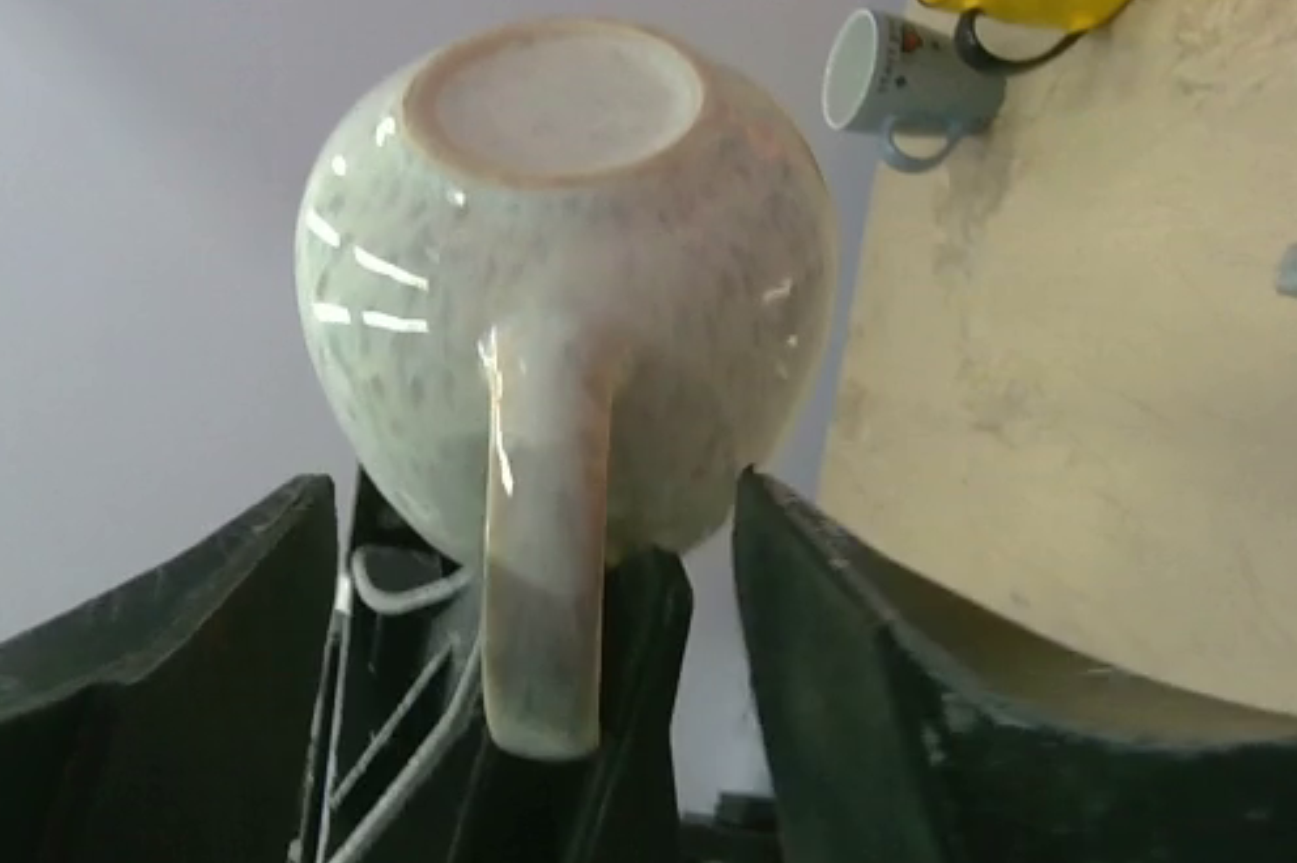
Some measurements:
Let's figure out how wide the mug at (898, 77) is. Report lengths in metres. Approximately 0.066 metres.
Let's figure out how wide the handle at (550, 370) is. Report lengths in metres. Approximately 0.016 metres.
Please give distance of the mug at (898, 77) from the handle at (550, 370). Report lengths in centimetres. Approximately 50.3 centimetres.
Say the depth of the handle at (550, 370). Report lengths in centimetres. Approximately 13.7 centimetres.
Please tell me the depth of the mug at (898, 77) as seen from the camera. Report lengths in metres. Approximately 0.570 metres.
